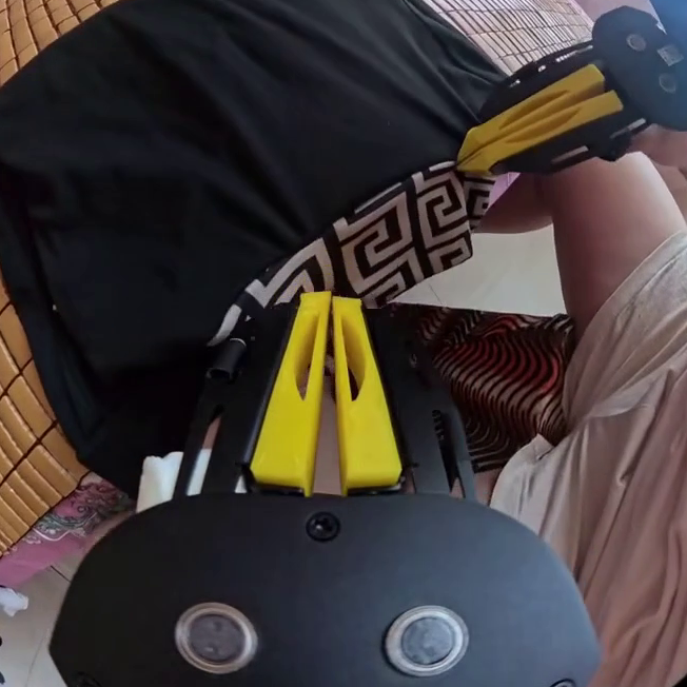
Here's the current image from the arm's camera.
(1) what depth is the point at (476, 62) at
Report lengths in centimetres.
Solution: 18.7 centimetres
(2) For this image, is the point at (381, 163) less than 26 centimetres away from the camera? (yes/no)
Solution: Yes
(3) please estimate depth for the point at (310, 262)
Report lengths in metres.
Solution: 0.155 metres
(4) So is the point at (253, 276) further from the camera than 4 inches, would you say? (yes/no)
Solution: Yes
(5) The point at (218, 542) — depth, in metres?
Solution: 0.047 metres
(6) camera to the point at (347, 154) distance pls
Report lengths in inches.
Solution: 6.2 inches
